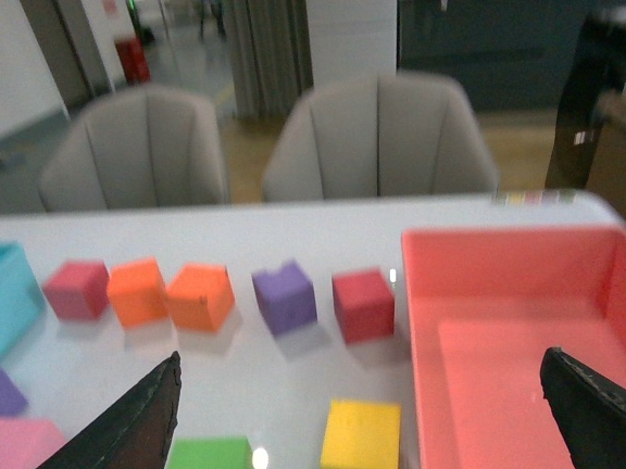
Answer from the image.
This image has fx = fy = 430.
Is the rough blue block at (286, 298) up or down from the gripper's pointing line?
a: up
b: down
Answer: b
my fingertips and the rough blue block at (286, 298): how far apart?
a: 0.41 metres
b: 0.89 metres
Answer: a
